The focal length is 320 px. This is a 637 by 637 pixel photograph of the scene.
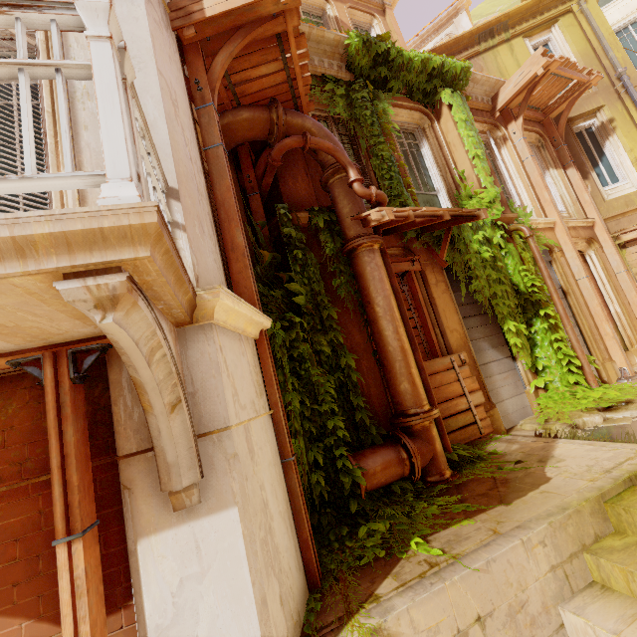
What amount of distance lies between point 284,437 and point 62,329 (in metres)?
1.99

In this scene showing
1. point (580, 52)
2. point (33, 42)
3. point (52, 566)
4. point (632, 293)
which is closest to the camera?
point (52, 566)

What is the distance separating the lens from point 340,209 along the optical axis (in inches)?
211

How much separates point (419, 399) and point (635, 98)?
1322 cm

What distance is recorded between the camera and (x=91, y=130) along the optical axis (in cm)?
271

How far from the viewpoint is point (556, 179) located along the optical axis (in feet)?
34.6

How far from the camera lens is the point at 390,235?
6652 mm

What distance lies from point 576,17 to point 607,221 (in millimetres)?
7698

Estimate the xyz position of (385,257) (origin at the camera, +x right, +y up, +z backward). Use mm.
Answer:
(1161, 1058, -5504)

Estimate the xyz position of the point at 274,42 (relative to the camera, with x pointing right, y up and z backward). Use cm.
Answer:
(-62, 388, -447)

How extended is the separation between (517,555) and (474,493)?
1163 millimetres

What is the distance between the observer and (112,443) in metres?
2.25

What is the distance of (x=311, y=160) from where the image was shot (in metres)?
6.48

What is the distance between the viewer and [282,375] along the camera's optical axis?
3.63 metres

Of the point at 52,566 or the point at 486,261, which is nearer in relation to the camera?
the point at 52,566

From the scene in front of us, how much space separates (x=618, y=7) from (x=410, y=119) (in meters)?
14.0

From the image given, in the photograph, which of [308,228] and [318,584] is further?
[308,228]

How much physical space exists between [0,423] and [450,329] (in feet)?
21.4

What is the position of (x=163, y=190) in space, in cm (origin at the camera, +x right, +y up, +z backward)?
(-125, 104, -258)

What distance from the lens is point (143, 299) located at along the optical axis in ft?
4.54

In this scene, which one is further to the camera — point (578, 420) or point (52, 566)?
point (578, 420)

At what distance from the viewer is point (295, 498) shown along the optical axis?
9.52 feet

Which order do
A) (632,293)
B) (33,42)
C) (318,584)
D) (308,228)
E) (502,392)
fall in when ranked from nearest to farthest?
(318,584), (33,42), (308,228), (502,392), (632,293)
